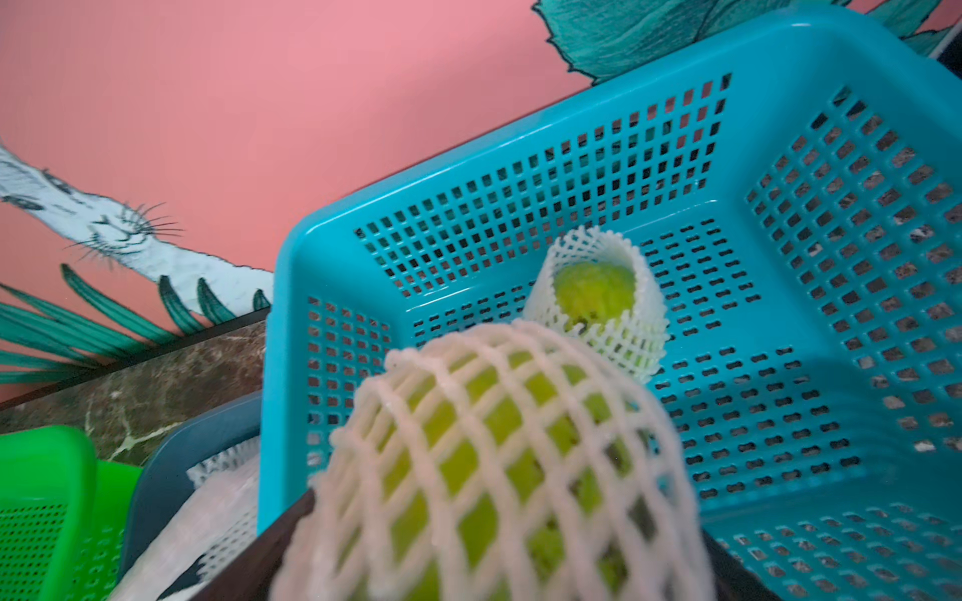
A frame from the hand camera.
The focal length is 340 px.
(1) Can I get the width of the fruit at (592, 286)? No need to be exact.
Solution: Approximately 4 centimetres.
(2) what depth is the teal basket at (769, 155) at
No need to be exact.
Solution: Approximately 22 centimetres.
